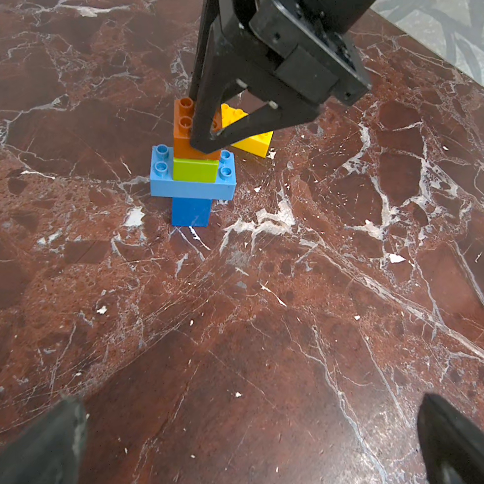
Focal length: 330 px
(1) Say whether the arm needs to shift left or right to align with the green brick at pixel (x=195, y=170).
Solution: left
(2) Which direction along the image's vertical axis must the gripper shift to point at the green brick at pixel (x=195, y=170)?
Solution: up
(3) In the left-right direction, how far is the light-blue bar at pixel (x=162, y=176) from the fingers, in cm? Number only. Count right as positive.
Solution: -6.5
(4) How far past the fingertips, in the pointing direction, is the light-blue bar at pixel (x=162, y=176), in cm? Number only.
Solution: 16.9
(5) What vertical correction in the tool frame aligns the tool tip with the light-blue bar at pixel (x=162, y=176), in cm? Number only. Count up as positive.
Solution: +0.7
